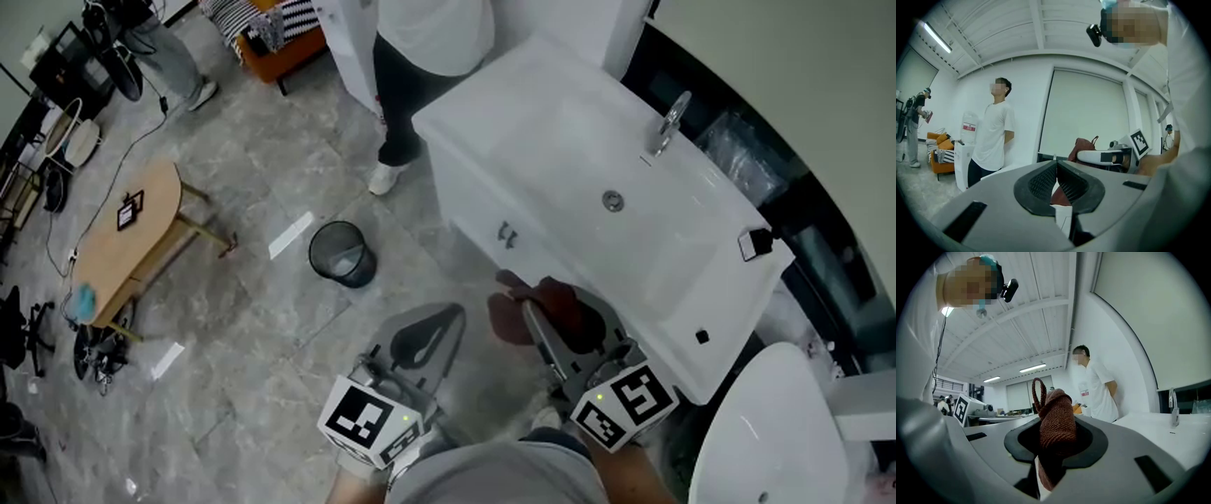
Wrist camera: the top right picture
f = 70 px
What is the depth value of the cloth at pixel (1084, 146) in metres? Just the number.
0.166
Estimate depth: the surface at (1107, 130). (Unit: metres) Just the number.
1.033
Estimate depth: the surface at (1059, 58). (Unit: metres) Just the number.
1.174
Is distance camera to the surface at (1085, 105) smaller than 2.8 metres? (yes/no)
Yes.
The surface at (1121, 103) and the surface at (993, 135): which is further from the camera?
surface at (1121, 103)
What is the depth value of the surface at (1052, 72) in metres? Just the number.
1.246
